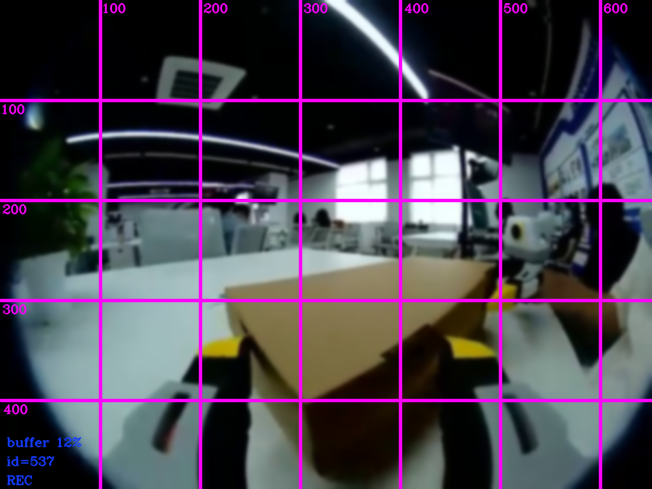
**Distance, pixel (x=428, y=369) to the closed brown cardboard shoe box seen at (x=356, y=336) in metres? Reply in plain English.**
The actual distance between pixel (x=428, y=369) and the closed brown cardboard shoe box seen at (x=356, y=336) is close to 0.05 m.

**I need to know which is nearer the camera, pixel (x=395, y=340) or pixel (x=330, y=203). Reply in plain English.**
Of pixel (x=330, y=203) and pixel (x=395, y=340), the one nearer the lens is pixel (x=395, y=340).

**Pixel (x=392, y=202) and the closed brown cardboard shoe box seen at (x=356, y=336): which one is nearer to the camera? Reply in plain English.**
Of pixel (x=392, y=202) and the closed brown cardboard shoe box seen at (x=356, y=336), the one in front from the camera's view is the closed brown cardboard shoe box seen at (x=356, y=336).

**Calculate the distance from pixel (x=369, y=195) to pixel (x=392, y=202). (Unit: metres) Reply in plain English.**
In the real scene, pixel (x=369, y=195) and pixel (x=392, y=202) are separated by 0.71 m, point to point.

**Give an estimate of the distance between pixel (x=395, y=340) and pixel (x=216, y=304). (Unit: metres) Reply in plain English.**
distance from pixel (x=395, y=340) to pixel (x=216, y=304) is roughly 0.38 m

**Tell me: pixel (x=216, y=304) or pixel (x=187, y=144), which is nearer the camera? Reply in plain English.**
Between pixel (x=216, y=304) and pixel (x=187, y=144), the one closer to the camera is pixel (x=216, y=304).

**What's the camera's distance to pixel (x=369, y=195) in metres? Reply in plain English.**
Seen from the camera, pixel (x=369, y=195) lies at a depth of 5.51 m.

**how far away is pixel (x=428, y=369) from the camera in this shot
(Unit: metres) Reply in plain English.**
By my estimate, pixel (x=428, y=369) is 0.11 m from the camera.

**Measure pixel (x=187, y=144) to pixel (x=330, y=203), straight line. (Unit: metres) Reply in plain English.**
Pixel (x=330, y=203) lies at a distance from pixel (x=187, y=144) of about 4.08 m.

